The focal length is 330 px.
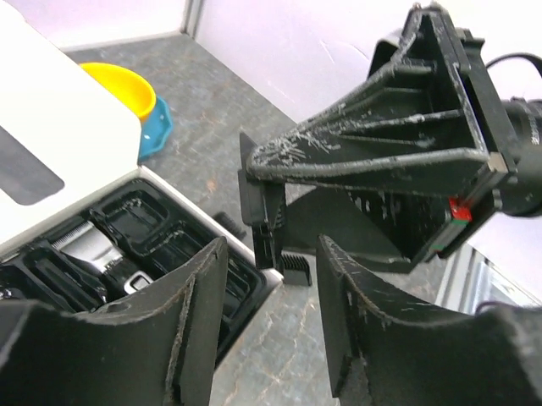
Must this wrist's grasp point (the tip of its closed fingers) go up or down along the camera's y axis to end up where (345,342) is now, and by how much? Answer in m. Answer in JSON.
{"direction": "down", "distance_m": 0.020}

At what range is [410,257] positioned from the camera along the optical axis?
0.17 metres

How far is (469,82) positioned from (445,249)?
0.250 feet

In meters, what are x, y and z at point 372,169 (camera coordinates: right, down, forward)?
(0.034, -0.012, 0.117)

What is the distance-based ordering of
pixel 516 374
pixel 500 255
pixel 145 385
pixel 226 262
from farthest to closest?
pixel 500 255, pixel 226 262, pixel 145 385, pixel 516 374

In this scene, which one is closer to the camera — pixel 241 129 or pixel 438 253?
pixel 438 253

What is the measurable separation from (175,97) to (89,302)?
394 millimetres

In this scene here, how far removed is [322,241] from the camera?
0.14 meters

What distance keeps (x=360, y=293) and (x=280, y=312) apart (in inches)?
13.33

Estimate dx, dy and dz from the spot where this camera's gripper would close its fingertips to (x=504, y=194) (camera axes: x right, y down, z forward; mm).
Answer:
(107, -23, 3)

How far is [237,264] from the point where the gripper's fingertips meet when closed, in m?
0.22

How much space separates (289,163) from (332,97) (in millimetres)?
566

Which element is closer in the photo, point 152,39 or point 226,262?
point 226,262

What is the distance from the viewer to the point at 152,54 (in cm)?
62.2

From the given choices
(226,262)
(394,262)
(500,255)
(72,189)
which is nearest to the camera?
(226,262)

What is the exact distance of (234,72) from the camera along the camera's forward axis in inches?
27.41

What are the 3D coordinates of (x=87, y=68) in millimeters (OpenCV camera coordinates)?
(-243, -176, 425)

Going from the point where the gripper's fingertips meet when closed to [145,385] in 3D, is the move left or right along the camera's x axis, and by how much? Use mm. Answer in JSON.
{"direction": "left", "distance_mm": 23}

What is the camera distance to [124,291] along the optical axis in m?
0.30

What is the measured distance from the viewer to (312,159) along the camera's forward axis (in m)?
0.12

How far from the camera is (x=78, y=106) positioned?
36.6 cm

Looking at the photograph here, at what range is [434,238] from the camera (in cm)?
14.8

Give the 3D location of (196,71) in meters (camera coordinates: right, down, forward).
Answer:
(-0.154, -0.259, 0.645)

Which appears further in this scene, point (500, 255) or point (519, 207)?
point (500, 255)

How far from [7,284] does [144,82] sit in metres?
0.30

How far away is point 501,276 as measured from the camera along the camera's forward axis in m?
0.62

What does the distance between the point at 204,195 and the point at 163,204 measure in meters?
0.10
